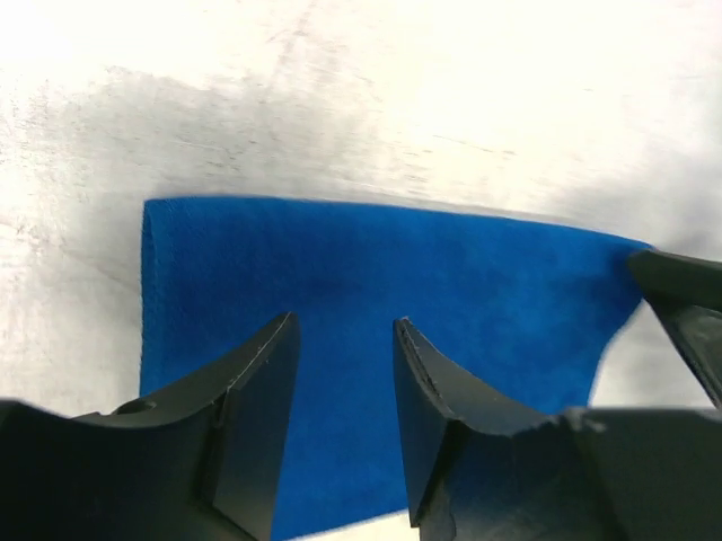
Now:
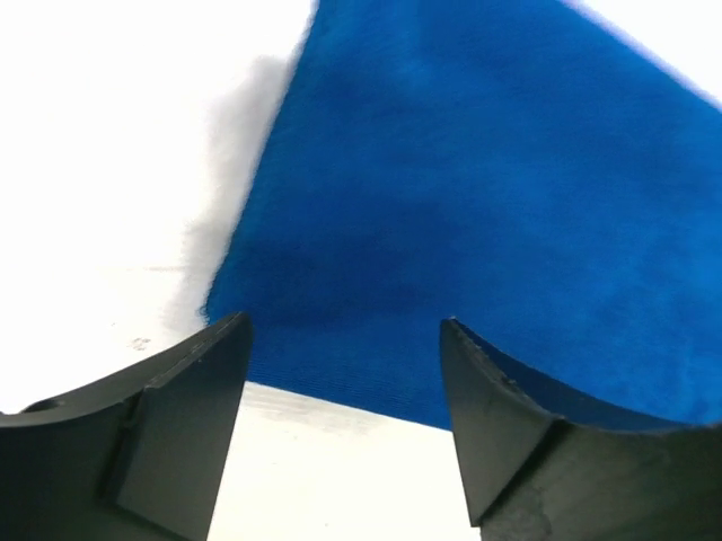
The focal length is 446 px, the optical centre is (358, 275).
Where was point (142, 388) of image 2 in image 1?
on the gripper
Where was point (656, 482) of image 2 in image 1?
on the gripper
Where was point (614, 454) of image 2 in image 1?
on the gripper
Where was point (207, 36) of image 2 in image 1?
out of view
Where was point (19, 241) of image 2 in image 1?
out of view
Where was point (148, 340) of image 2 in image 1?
out of view
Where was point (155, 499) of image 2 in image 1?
on the gripper
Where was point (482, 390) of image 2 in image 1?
on the gripper
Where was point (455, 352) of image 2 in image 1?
on the gripper
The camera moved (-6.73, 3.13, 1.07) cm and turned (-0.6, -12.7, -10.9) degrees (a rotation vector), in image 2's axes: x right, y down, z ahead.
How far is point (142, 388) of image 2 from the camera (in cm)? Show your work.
In image 1: it moves with the camera, so can't triangulate
Depth ≈ 8.4 cm
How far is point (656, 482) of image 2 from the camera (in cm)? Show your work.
In image 1: it moves with the camera, so can't triangulate
Depth ≈ 4.5 cm
